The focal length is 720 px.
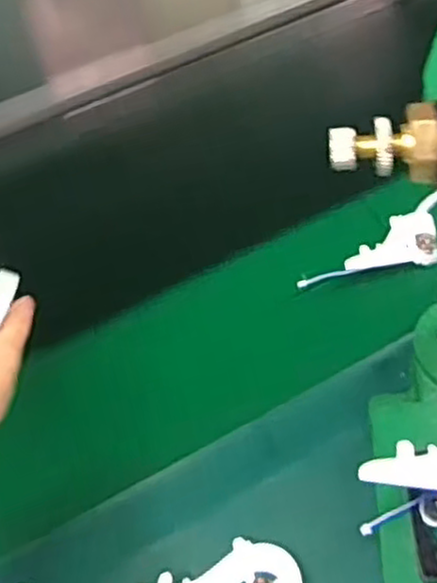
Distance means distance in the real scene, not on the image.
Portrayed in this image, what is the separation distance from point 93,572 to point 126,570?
0.020 metres

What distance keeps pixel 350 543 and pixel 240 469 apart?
3.20 inches

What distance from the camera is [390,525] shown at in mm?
385

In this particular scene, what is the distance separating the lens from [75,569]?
45.8 cm

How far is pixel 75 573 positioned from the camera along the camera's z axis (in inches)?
17.98

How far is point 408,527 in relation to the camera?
1.256ft

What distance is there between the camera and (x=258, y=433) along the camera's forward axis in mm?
467

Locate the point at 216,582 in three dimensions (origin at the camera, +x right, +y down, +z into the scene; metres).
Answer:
(0.000, 0.163, 0.421)

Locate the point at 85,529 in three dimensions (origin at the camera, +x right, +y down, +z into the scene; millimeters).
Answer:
(-83, 149, 472)

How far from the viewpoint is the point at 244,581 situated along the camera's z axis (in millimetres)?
425

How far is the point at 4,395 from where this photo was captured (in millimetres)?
388

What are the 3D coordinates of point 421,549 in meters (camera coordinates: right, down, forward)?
(0.105, 0.131, 0.372)

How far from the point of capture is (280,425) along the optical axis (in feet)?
1.511

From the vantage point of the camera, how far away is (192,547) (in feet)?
1.449

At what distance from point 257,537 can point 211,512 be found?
35 mm
